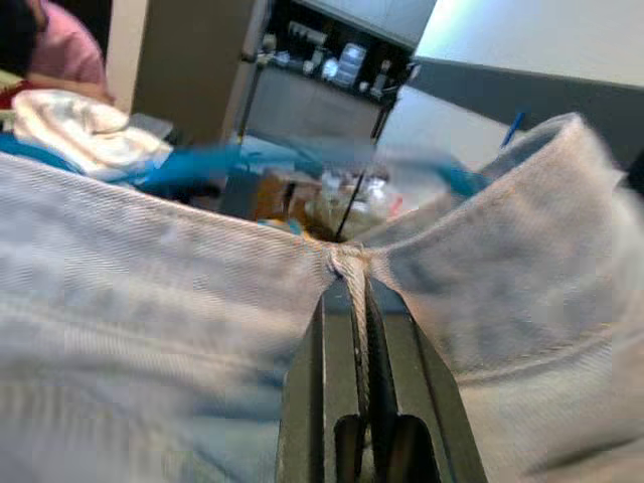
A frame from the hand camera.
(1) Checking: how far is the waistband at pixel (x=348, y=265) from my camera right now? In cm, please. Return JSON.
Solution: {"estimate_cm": 10.3}
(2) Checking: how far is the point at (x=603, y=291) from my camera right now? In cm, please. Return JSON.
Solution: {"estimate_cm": 8.8}
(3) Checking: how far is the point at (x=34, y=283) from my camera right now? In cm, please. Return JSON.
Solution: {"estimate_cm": 11.4}
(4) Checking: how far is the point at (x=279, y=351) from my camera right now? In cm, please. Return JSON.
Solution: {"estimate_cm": 10.8}
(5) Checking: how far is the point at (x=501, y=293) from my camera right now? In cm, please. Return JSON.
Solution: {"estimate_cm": 9.6}
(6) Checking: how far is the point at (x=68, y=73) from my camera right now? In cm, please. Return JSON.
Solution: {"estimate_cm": 99.5}
